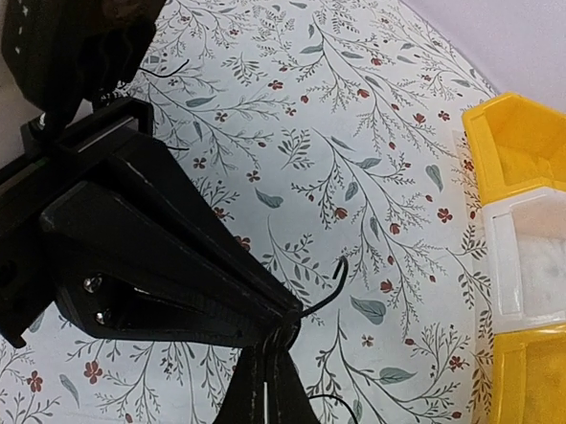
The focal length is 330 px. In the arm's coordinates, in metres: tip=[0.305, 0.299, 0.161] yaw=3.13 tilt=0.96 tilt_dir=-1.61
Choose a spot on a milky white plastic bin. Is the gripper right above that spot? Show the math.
Milky white plastic bin: pixel (524, 223)
Where the gripper would land: (259, 361)
Error right in the picture ≈ 0.266 m
Error up in the picture ≈ 0.092 m
Picture right, in the arm's axes = (cos(yaw), sin(yaw)) = (cos(3.13), sin(3.13)) = (-1.000, 0.012)
Picture up, in the arm's axes = (-sin(yaw), cos(yaw)) = (-0.012, -1.000)
Move = error right × picture right + error up × picture up = 0.266 × (-1.000, 0.012) + 0.092 × (-0.012, -1.000) = (-0.267, -0.089) m
Goal = tip + move = (0.305, 0.299) + (-0.267, -0.089) = (0.038, 0.210) m
Distance to move = √((-0.267)² + (-0.089)²) = 0.281 m
Lined up (within 0.02 m)? 0.281 ≥ 0.02, so no
